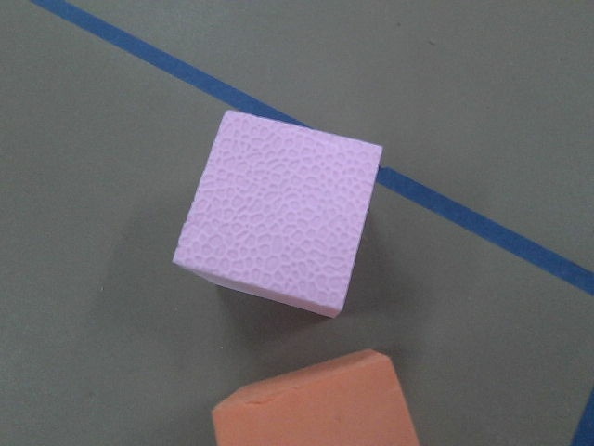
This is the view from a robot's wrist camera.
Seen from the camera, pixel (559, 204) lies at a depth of 20.7 centimeters.
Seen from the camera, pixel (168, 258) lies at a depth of 21.2 centimeters.
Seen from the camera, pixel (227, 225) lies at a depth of 14.7 centimeters.
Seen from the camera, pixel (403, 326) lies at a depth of 19.8 centimeters.
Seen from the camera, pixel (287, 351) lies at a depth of 19.9 centimeters.
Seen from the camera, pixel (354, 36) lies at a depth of 23.5 centimeters.
